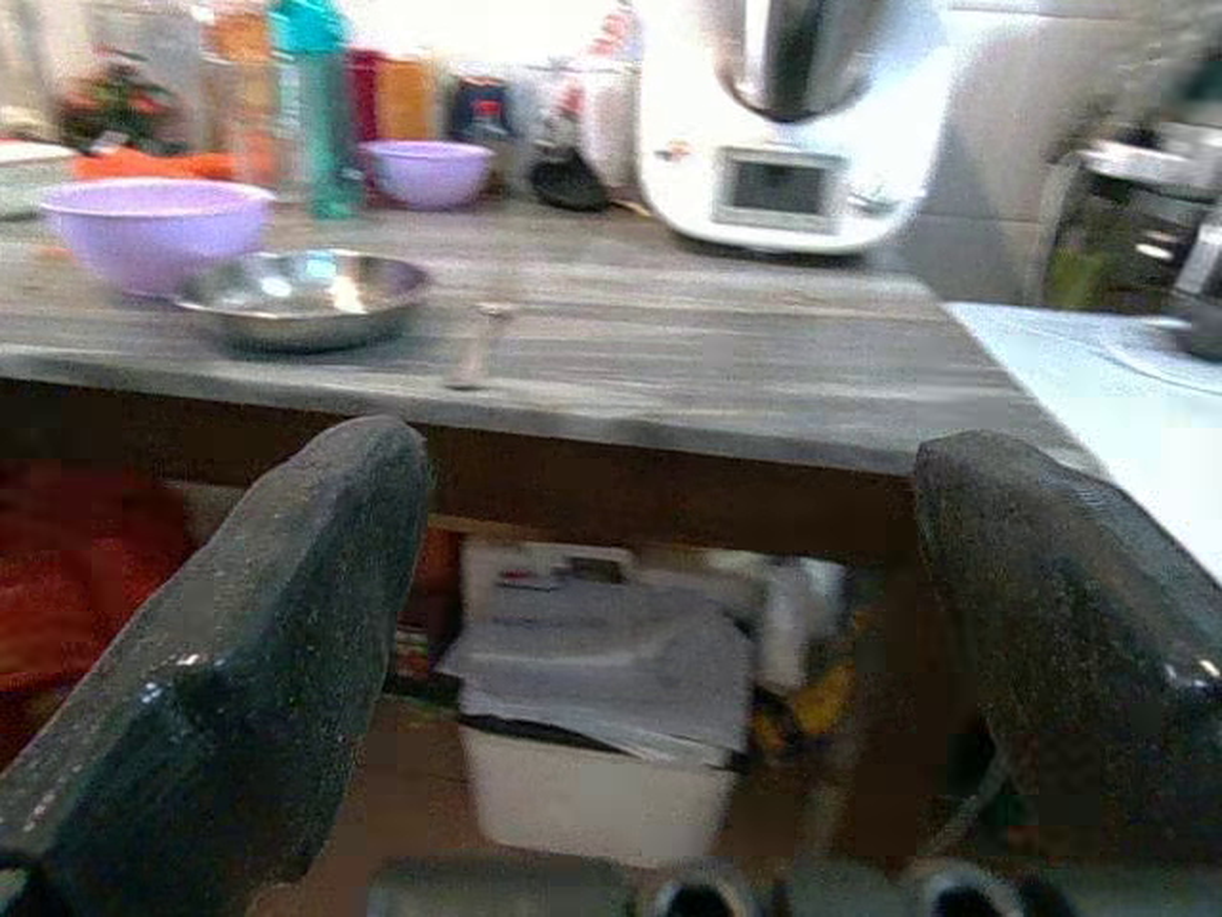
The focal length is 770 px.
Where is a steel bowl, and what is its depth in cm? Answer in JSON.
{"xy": [264, 297], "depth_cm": 51.3}
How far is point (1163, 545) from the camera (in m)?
0.068
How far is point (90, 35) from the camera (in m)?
1.030
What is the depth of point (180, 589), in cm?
6.4
